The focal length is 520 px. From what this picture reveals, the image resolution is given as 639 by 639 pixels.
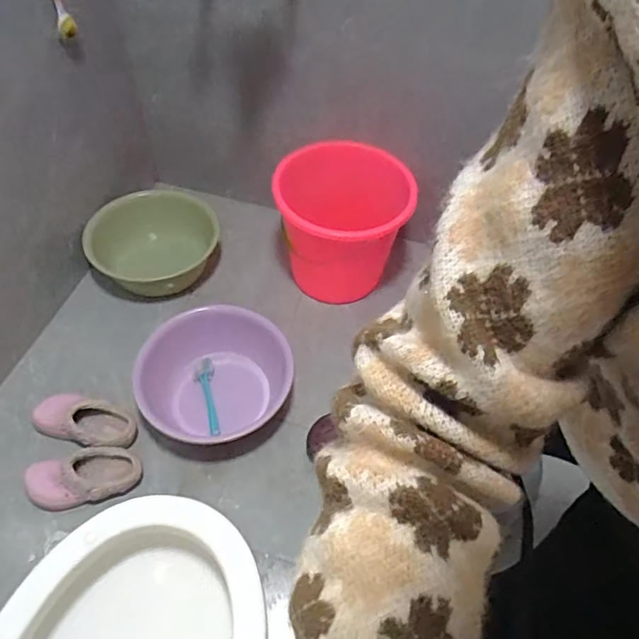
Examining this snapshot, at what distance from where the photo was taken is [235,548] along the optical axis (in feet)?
2.503

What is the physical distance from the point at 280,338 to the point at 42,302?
61.1cm

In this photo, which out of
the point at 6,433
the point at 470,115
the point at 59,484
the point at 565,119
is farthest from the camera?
the point at 470,115

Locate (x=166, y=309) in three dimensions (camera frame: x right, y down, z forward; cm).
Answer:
(-41.5, -2.6, 141.4)

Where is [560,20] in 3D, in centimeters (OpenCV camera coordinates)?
(8.3, -10.3, 18.0)

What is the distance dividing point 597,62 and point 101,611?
0.942 meters

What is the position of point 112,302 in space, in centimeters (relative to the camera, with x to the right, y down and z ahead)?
(-54.6, -4.6, 138.3)

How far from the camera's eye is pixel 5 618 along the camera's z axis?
2.196ft

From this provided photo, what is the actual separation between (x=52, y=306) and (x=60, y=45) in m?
0.605

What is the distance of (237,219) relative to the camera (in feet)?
5.318

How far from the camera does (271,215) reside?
1.671 m

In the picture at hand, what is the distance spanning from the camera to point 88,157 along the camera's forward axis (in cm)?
134.2

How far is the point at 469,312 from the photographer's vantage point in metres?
0.201

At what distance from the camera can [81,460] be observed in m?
1.096

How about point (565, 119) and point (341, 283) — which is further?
point (341, 283)

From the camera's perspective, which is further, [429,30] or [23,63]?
[429,30]

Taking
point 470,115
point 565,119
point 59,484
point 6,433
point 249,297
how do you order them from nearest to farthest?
point 565,119
point 59,484
point 6,433
point 470,115
point 249,297

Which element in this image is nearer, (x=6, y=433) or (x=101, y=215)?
(x=6, y=433)

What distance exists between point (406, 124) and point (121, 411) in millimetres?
990

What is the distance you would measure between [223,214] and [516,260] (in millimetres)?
1529

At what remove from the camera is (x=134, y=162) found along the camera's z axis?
1459mm

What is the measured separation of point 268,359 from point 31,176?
0.693 metres

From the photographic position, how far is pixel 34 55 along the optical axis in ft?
3.622
